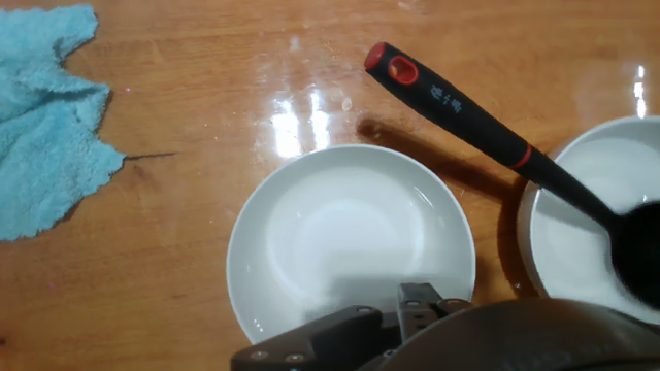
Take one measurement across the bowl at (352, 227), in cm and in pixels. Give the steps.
Physical size ≈ 17.8 cm
Edges: (227, 258), (461, 210)
Size in pixels = sqrt((461 - 227)^2 + (258 - 210)^2) = 239 px
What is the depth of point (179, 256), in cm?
41.9
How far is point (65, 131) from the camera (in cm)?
40.7
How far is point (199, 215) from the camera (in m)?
0.420
